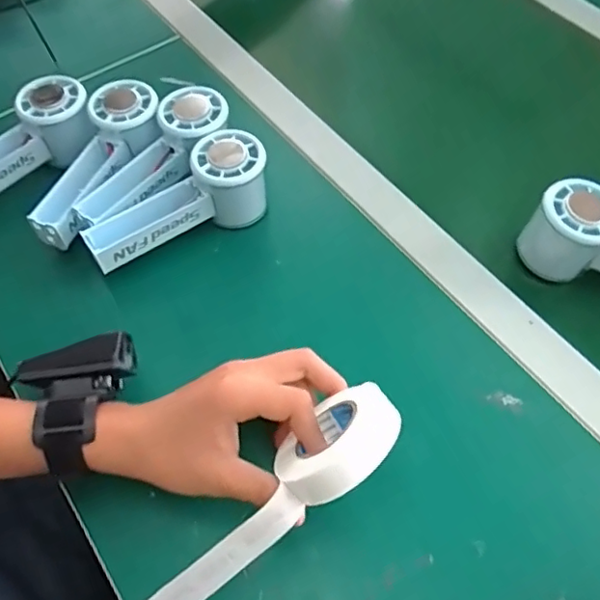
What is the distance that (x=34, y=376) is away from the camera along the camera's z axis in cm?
37.7

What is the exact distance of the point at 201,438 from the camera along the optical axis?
32.7cm

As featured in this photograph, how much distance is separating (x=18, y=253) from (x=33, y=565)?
0.242m

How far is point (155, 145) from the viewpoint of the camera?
19.00 inches

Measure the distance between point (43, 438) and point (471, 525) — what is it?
10.27 inches

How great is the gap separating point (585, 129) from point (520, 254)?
1.847ft

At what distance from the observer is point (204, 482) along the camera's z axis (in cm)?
33.4

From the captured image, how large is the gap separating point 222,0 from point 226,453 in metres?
0.722

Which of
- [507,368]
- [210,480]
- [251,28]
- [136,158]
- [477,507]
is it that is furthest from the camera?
[251,28]

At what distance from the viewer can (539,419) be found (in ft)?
1.305

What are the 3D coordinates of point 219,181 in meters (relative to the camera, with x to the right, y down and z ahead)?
(-0.061, -0.089, 0.443)

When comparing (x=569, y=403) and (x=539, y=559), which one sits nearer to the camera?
(x=539, y=559)

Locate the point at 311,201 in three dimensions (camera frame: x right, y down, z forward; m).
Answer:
(0.009, -0.083, 0.493)

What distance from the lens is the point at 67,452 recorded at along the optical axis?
338 mm

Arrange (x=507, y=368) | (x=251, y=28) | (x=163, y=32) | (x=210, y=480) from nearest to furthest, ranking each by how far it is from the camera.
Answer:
(x=210, y=480) < (x=507, y=368) < (x=163, y=32) < (x=251, y=28)

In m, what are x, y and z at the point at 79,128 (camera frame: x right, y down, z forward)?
(-0.183, -0.142, 0.488)

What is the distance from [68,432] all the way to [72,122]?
0.275m

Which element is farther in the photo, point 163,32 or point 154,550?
point 163,32

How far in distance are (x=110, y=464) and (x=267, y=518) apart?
0.337 ft

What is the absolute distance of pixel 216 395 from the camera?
329 millimetres

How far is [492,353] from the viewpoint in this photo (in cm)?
41.9

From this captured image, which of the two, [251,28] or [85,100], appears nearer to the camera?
[85,100]

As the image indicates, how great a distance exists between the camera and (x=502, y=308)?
0.437m
